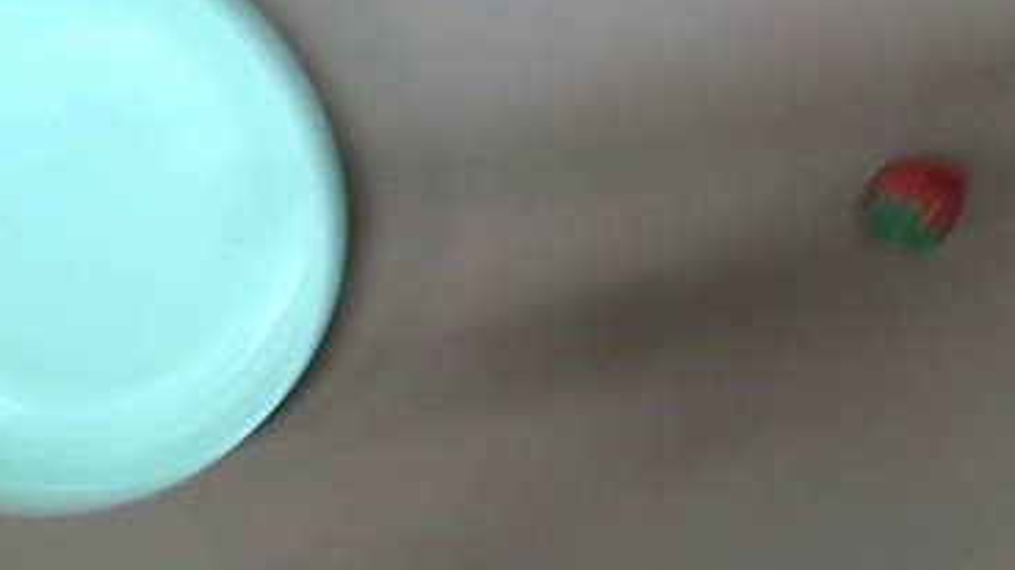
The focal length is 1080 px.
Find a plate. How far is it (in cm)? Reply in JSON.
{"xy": [34, 208], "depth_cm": 36.1}
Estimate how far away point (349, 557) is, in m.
0.40
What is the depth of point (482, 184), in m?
0.38
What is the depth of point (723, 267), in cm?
38.8
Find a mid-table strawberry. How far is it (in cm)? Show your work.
Location: (911, 203)
Endpoints: (866, 190), (960, 213)
Span in pixels = sqrt((960 - 866)^2 + (213 - 190)^2) = 97 px
Real span ≈ 3.3 cm
Distance = focal length * real span / span in pixels = 1080 * 3.3 / 97 = 36.7 cm
